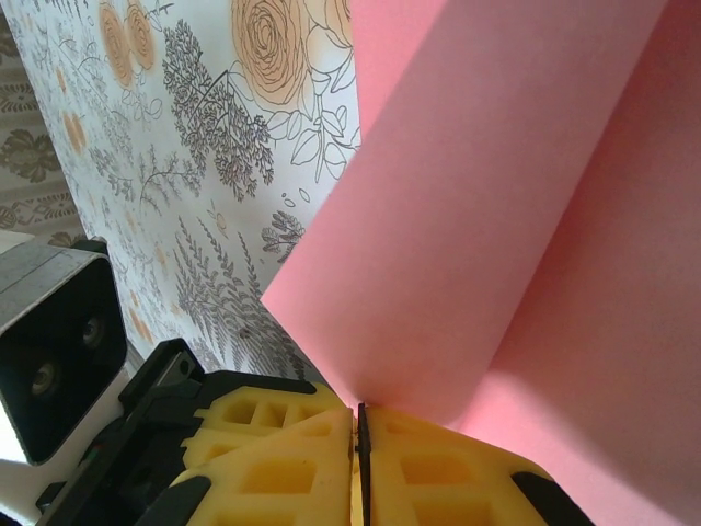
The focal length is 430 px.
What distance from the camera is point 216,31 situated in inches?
5.51

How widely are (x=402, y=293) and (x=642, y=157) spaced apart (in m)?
0.043

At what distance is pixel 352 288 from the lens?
8.3 centimetres

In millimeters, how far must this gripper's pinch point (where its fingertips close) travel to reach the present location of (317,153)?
73

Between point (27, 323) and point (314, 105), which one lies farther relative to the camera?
point (314, 105)

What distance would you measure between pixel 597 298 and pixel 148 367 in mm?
162

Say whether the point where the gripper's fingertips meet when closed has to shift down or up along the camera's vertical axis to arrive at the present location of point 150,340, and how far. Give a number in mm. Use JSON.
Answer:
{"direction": "down", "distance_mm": 46}

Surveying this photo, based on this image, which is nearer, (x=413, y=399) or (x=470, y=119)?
(x=470, y=119)

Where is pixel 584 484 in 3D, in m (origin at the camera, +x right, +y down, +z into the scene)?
(0.049, 0.047, 0.089)

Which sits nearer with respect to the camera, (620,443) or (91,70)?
(620,443)

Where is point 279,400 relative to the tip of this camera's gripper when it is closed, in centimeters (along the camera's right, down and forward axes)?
(-2.6, 1.1, 5.1)

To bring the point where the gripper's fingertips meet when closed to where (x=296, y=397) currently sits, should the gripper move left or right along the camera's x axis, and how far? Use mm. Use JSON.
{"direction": "left", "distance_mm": 21}

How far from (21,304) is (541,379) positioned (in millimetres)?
113

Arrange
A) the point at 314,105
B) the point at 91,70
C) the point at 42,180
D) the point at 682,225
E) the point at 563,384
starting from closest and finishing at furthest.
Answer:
the point at 682,225 → the point at 563,384 → the point at 314,105 → the point at 91,70 → the point at 42,180

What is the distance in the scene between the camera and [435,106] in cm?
6.8

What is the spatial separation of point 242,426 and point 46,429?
0.052 meters

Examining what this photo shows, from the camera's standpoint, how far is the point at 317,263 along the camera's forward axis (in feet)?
0.279

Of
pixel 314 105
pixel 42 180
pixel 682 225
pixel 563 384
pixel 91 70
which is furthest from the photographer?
pixel 42 180

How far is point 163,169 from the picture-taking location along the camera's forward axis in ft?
0.742

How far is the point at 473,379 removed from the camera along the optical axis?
87 millimetres

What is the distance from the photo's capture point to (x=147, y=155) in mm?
239

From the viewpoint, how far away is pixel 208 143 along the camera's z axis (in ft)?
0.570

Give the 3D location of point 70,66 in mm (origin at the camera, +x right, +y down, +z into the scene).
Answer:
(-205, -142, 306)

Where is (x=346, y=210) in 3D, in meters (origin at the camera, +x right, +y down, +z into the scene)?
(-0.001, -0.009, 0.078)

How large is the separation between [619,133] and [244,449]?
0.077m

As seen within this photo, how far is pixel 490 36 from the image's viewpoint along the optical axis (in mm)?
62

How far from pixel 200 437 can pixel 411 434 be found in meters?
0.082
